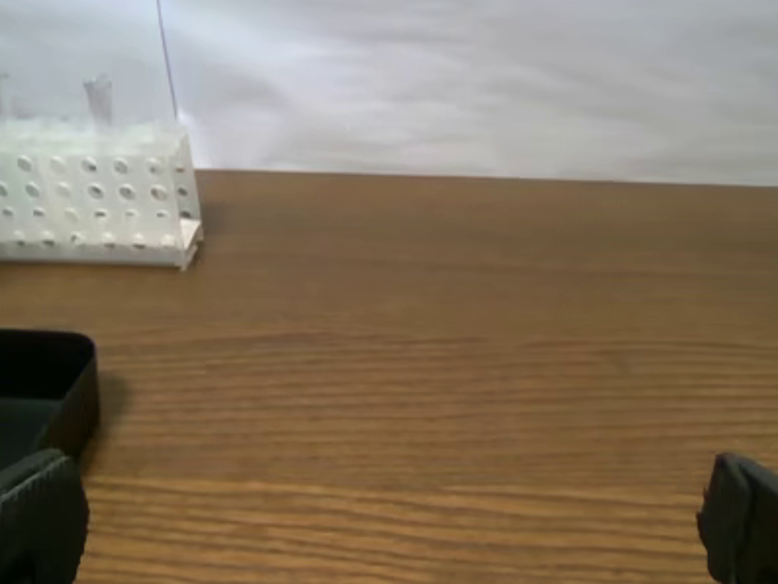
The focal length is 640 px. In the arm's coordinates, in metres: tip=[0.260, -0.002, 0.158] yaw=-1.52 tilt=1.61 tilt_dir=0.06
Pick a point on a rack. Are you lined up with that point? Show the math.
Rack: at (61, 193)
Going straight down, the gripper lands: below the picture
Offset right in the picture ≈ -0.249 m
Offset up in the picture ≈ 0.325 m
Picture right, in the arm's axes = (cos(yaw), sin(yaw)) = (cos(-1.52), sin(-1.52)) = (0.051, -0.999)
Picture up, in the arm's axes = (-sin(yaw), cos(yaw)) = (0.999, 0.051)
Move = offset right * picture right + offset up * picture up = -0.249 * (0.051, -0.999) + 0.325 * (0.999, 0.051) = (0.312, 0.265) m
Target = tip + move = (0.260, -0.002) + (0.312, 0.265) = (0.572, 0.263) m
Distance to move = sqrt(0.312^2 + 0.265^2) = 0.409 m
Lined up (within 0.02 m)? 0.409 >= 0.02, so no
